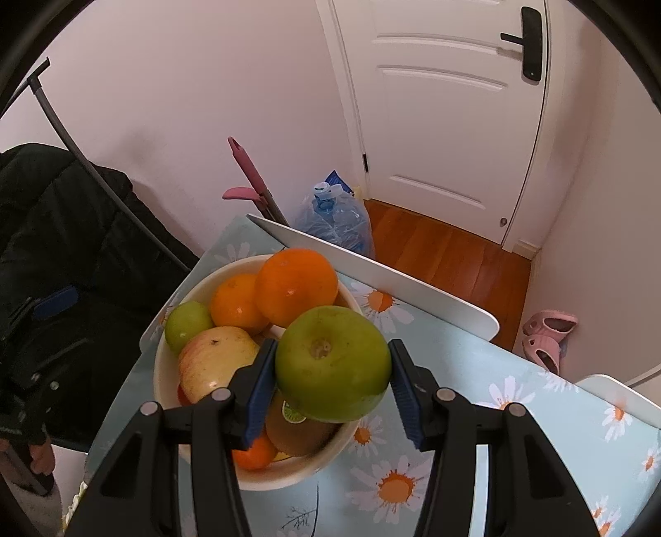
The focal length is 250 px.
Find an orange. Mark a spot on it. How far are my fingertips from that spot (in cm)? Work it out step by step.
Where the fingertips would meet: pixel (333, 351), depth ≈ 12.9 cm
Orange: pixel (297, 280), depth ≈ 16.3 cm
Ahead = object depth − fingertip depth = 16.3 − 12.9 = 3.4 cm
Right of the fingertips ≈ -2.3 cm
Down from the fingertips ≈ -3.7 cm
Total distance = √(ahead² + right² + down²) = √(3.4² + (-2.3)² + (-3.7)²) = 5.5 cm
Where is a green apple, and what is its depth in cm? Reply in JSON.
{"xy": [334, 364], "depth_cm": 9.0}
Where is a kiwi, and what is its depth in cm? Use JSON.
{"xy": [297, 435], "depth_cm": 13.8}
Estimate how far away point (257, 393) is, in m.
0.08
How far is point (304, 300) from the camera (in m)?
0.16
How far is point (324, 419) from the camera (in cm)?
9.4
